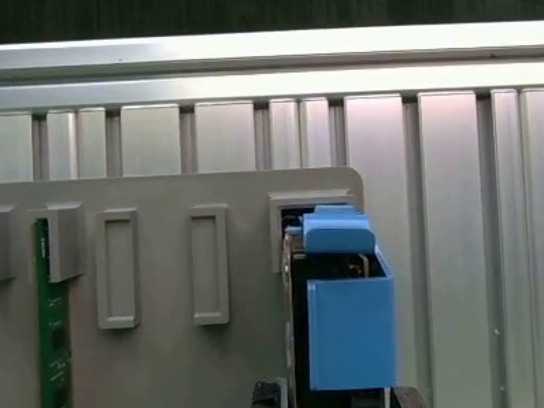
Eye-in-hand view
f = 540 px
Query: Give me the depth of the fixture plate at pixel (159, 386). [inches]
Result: 11.2 in
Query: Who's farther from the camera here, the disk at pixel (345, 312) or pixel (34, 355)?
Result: Pixel (34, 355)
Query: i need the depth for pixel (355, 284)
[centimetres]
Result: 12.6 cm
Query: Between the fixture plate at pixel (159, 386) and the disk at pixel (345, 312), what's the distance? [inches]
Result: 7.3 in
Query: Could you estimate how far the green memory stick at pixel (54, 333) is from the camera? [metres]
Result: 0.270 m
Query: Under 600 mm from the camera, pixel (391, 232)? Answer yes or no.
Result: Yes
